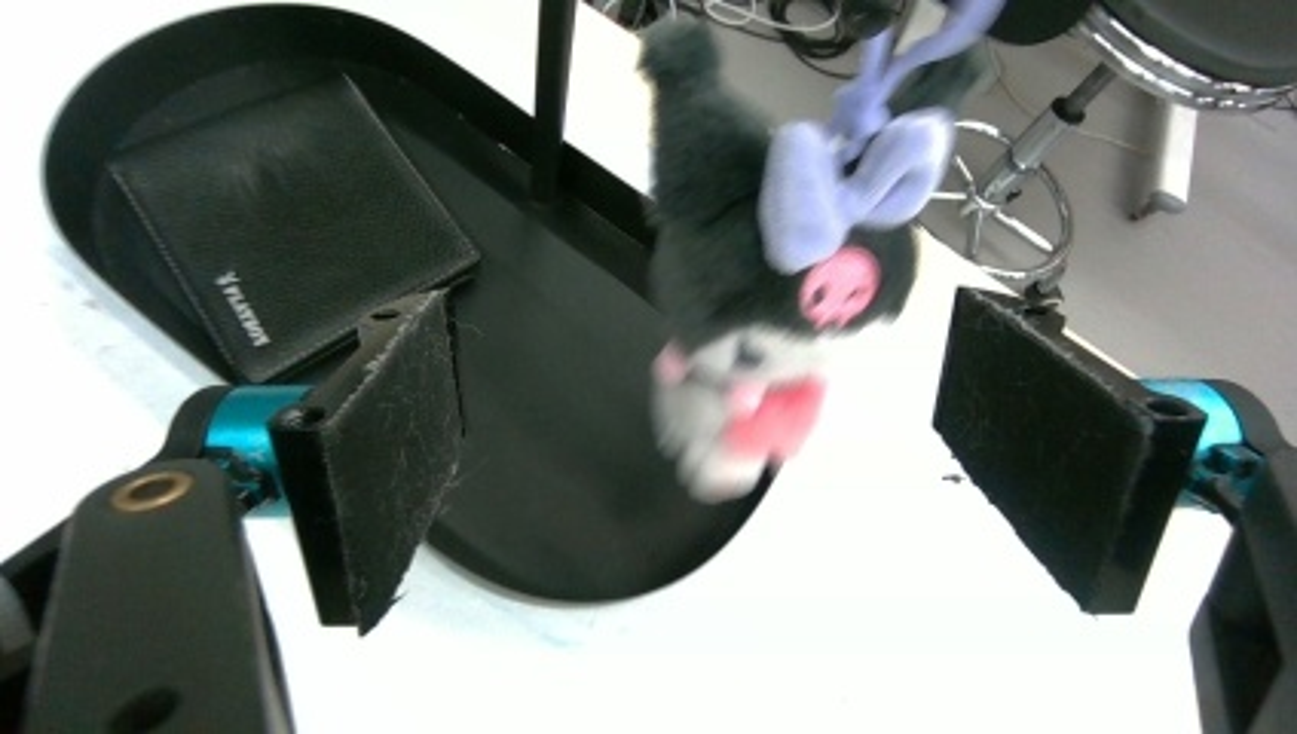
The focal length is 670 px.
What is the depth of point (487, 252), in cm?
27.8
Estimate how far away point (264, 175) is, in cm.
25.5
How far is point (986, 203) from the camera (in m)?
1.082
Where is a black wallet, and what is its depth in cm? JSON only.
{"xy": [298, 224], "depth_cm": 25.1}
